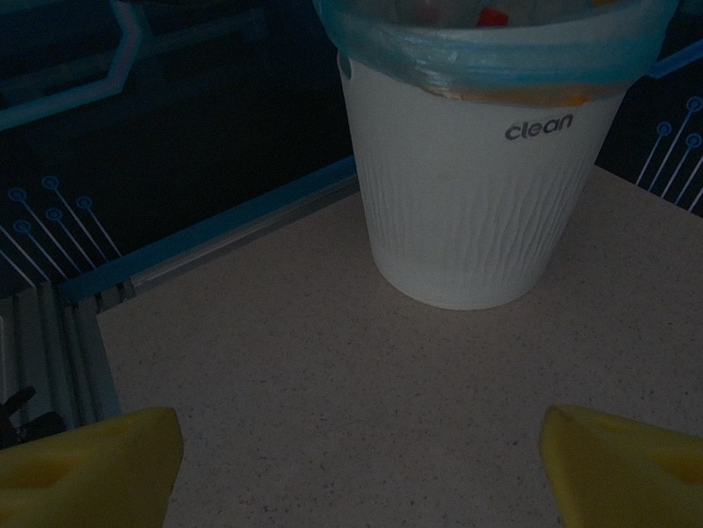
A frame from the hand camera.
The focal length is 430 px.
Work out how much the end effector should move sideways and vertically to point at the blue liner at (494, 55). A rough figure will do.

right by 0.08 meters, then up by 0.07 meters

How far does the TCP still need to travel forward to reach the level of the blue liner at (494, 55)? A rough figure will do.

0.22 meters

